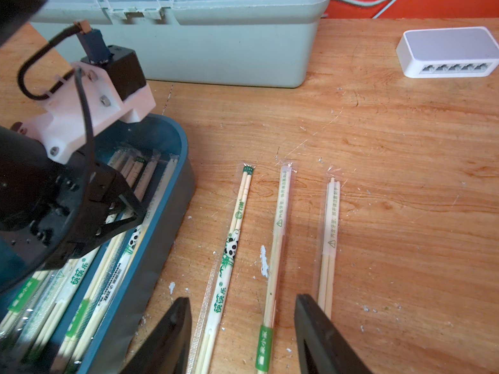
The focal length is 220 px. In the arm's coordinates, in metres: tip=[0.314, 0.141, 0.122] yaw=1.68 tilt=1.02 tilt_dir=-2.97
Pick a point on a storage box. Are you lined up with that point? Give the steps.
Storage box: pixel (218, 40)
Spot straight below the gripper: (257, 316)
Gap right in the image ≈ -0.037 m
Gap up in the image ≈ 0.272 m
Image right, in the arm's axes = (cos(yaw), sin(yaw)) = (cos(1.68), sin(1.68)) = (-0.109, 0.994)
Image up, in the arm's axes = (-sin(yaw), cos(yaw)) = (-0.994, -0.109)
Move = gap right · image right + gap up · image up = -0.037 · (-0.109, 0.994) + 0.272 · (-0.994, -0.109) = (-0.266, -0.066) m
New position = tip + move = (0.314, 0.141) + (-0.266, -0.066) = (0.048, 0.075) m
Distance to move = √((-0.266)² + (-0.066)²) = 0.274 m
Lined up (within 0.02 m)? 0.274 ≥ 0.02, so no
